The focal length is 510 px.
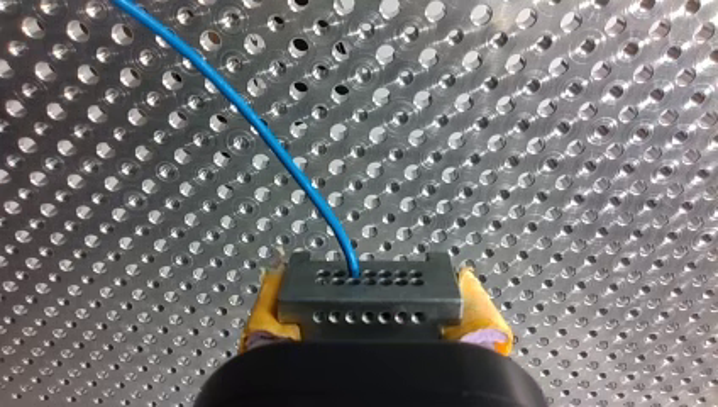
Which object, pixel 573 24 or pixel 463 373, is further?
pixel 573 24

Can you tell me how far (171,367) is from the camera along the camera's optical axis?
36.2 cm

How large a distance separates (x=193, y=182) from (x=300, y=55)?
9.3cm

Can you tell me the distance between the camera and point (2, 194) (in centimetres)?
28.3

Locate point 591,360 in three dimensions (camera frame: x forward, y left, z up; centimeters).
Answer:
(34.9, -15.7, -9.7)

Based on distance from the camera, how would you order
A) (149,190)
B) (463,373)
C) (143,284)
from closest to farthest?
(463,373) < (149,190) < (143,284)

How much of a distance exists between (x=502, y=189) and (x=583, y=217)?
51mm

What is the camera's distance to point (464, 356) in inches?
3.20

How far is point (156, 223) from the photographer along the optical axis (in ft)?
0.959

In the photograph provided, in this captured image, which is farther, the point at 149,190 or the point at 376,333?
the point at 149,190

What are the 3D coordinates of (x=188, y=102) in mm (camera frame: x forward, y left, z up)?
(251, 85, 57)

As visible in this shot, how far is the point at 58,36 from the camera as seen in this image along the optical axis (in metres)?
0.235

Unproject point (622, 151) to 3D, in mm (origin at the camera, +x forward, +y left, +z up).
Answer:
(261, -133, 34)

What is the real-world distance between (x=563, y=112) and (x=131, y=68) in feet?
0.684

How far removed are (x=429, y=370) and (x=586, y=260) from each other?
0.253 metres

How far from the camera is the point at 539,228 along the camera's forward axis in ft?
0.947

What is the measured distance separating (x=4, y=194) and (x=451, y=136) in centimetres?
24.6

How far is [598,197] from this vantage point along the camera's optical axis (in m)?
0.277

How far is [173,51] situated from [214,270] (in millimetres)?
131

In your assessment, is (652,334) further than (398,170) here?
Yes

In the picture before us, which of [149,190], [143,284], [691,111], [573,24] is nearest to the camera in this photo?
[573,24]

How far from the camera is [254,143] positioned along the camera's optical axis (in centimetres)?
26.3

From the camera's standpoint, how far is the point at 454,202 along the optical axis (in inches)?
11.06
